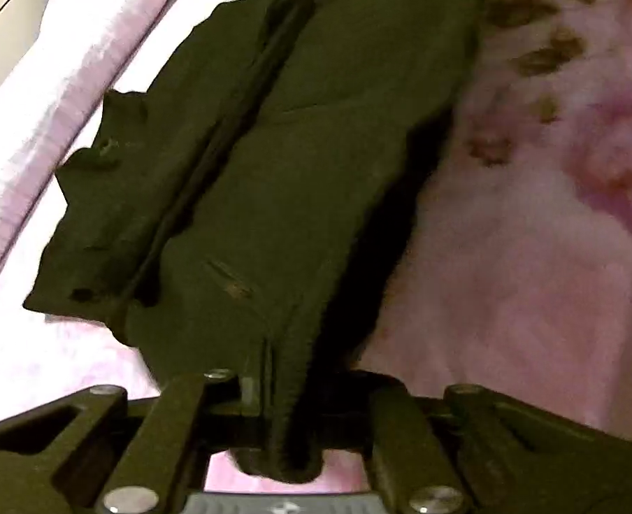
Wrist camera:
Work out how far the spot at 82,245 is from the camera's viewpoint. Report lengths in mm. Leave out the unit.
533
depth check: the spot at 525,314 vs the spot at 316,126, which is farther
spot at 316,126
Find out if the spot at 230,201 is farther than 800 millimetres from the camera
No.
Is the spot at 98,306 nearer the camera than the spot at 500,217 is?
No.
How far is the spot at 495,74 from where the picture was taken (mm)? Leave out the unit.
327
